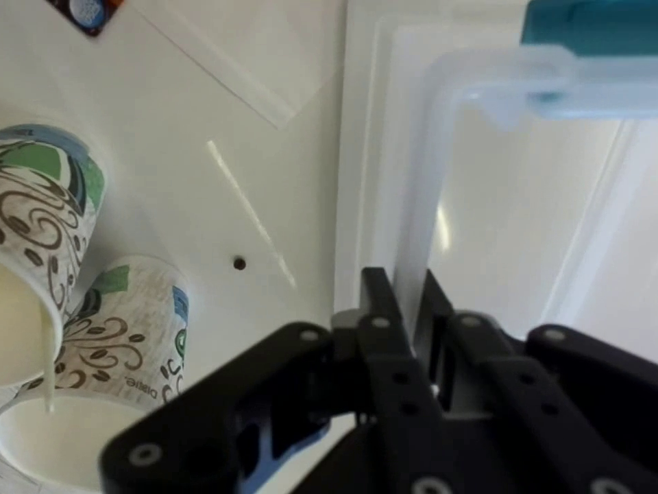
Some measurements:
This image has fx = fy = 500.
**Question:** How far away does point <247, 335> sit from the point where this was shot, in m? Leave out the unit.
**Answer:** 0.354

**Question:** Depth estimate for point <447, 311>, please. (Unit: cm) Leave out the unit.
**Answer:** 13.7

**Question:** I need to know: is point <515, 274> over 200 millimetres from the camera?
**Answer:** yes

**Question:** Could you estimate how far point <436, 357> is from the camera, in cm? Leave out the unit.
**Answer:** 13.6

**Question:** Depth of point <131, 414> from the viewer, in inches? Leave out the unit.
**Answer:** 8.9

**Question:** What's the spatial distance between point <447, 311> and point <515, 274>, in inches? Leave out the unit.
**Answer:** 8.5

